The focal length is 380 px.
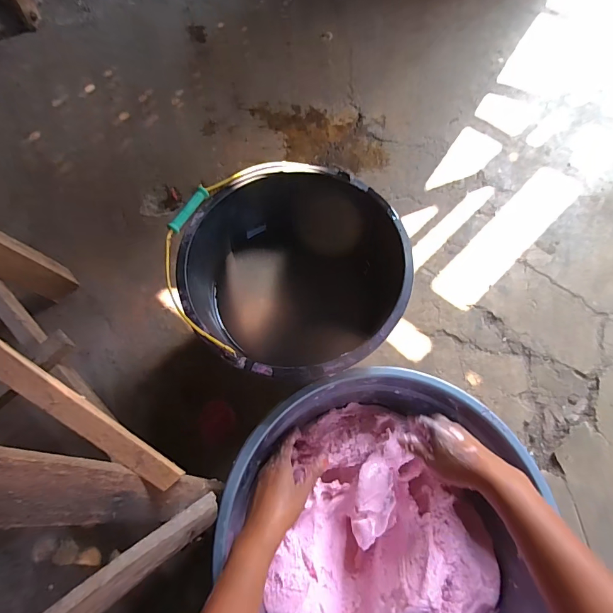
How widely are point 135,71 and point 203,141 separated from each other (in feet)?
1.098

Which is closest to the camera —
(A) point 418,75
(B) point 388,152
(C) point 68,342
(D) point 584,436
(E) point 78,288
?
(C) point 68,342

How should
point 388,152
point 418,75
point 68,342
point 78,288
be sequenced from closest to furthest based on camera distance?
point 68,342 < point 78,288 < point 388,152 < point 418,75

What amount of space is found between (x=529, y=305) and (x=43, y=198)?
110.8 centimetres

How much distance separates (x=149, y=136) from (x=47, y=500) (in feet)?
2.958

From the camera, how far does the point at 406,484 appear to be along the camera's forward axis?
0.584m

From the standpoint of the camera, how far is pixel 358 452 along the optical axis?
56.7cm

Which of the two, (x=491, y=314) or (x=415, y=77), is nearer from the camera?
(x=491, y=314)

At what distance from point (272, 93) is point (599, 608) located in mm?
1105

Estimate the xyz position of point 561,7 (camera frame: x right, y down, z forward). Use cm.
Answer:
(73.6, -86.3, 109.9)

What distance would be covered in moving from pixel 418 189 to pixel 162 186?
595mm

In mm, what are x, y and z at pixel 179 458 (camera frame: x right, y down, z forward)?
(-230, 274, 686)

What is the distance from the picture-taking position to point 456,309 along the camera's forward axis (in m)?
0.758

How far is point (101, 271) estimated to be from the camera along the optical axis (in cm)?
82.7

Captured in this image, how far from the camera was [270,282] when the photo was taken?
673mm

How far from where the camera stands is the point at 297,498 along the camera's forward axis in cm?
46.9

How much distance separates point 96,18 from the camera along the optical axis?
113.5cm

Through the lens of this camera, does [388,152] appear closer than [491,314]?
No

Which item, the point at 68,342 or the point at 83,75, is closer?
the point at 68,342

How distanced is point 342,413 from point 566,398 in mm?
430

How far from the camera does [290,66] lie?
103.8cm

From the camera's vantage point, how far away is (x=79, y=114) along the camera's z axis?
96.7 cm

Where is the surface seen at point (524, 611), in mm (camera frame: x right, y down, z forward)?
(268, 375, 468)
